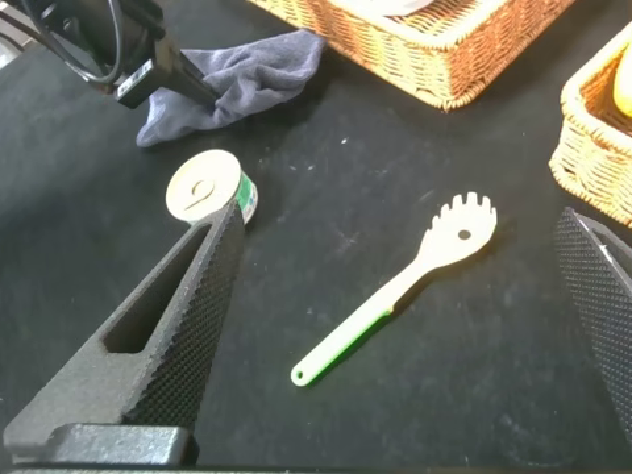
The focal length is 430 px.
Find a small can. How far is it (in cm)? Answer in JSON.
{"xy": [210, 183], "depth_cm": 34.0}
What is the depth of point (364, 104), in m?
0.38
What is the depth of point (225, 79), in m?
0.39
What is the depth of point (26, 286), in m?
0.39
